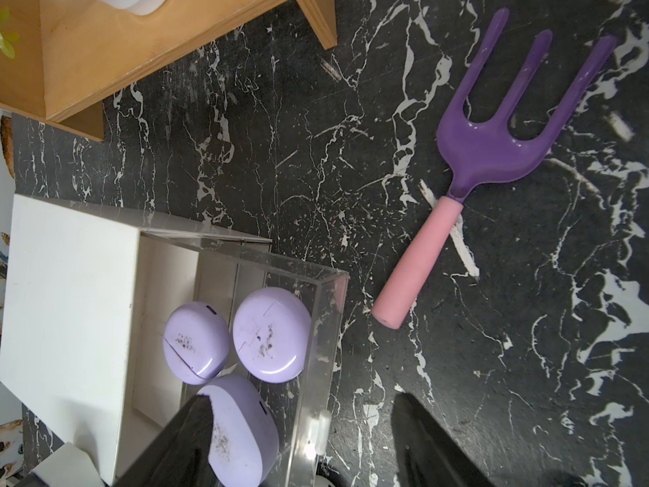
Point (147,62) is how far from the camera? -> I'd say 258 mm.
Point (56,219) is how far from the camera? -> I'd say 202 mm.
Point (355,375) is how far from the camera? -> I'd say 261 mm.
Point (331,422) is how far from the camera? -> I'd say 267 mm.
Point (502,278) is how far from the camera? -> I'd say 220 mm.
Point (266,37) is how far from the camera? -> I'd say 294 mm.
